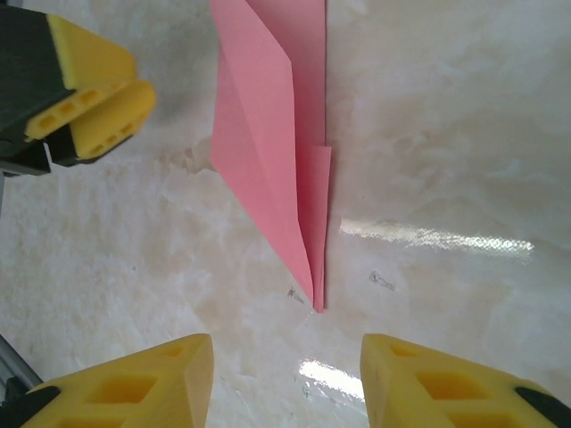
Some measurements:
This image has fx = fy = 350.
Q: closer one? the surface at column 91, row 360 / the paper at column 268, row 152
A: The paper at column 268, row 152
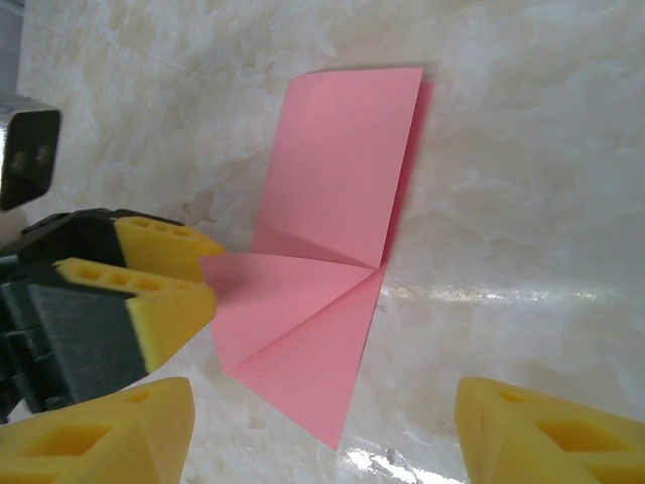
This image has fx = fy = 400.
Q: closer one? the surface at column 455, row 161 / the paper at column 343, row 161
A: The surface at column 455, row 161
